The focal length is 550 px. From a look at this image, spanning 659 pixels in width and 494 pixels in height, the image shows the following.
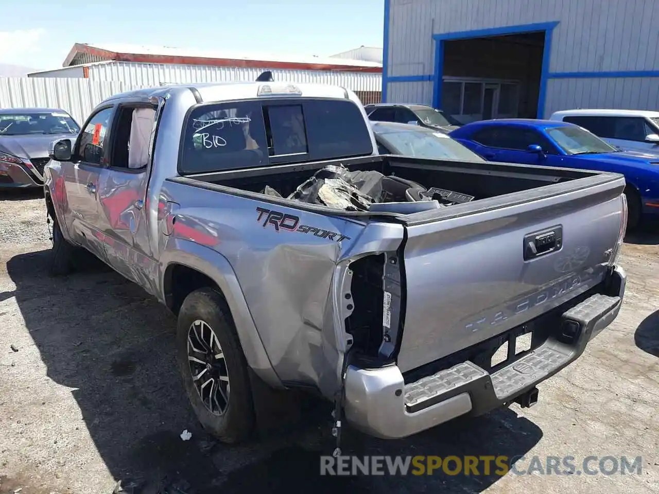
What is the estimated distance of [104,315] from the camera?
5.07 meters

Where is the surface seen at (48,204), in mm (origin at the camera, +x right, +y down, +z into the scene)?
(-3221, -492, 6297)

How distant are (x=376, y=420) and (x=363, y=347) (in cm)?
31

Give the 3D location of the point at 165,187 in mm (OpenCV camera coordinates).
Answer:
(-1027, -376, 3445)

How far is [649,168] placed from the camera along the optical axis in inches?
309

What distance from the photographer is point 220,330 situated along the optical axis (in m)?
2.93

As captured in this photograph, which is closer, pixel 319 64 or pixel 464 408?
pixel 464 408

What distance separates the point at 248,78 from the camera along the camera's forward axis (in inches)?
970

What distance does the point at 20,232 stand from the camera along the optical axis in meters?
8.27

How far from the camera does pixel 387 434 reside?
2.24 meters

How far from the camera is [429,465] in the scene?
3.06m

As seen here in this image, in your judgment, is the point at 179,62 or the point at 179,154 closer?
the point at 179,154

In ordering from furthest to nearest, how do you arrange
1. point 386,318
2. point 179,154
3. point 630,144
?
point 630,144, point 179,154, point 386,318

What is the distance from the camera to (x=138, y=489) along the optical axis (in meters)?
2.82

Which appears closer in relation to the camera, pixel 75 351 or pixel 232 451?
pixel 232 451

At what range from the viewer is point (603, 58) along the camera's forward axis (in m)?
14.1

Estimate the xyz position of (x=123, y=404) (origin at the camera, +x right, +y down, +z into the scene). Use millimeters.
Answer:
(-1364, 1043, 3648)

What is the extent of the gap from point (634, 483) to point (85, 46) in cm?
2705

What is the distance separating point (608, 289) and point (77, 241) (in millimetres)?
4627

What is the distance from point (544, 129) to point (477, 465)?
720 centimetres

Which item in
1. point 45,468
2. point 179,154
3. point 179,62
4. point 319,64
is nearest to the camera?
point 45,468

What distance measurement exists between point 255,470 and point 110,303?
302cm

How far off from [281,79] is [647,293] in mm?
21459
